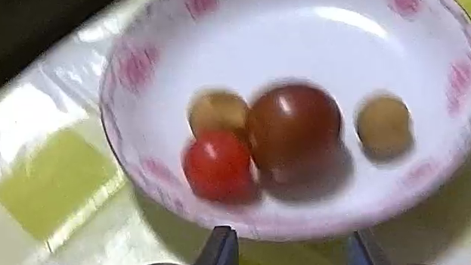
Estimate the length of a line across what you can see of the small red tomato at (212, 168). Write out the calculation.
Actual size ≈ 2.8 cm
Endpoints: (184, 174), (251, 162)
Size in pixels = √((251 - 184)² + (174 - 162)²) = 68 px
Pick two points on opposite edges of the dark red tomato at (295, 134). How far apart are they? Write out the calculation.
Actual size ≈ 3.9 cm
Endpoints: (250, 146), (342, 123)
Size in pixels = √((342 - 250)² + (146 - 123)²) = 95 px
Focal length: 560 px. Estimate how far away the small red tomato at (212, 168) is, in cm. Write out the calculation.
Depth = focal length · actual size / size in pixels = 560 · 2.8 / 68 = 23.1 cm
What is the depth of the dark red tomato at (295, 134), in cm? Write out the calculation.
Depth = focal length · actual size / size in pixels = 560 · 3.9 / 95 = 23.0 cm
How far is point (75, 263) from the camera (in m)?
0.229
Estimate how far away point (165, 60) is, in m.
0.288
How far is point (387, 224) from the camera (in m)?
0.237
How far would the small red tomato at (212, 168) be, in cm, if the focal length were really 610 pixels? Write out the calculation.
Depth = focal length · actual size / size in pixels = 610 · 2.8 / 68 = 25.1 cm
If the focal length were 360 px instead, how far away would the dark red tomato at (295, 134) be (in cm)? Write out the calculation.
Depth = focal length · actual size / size in pixels = 360 · 3.9 / 95 = 14.8 cm
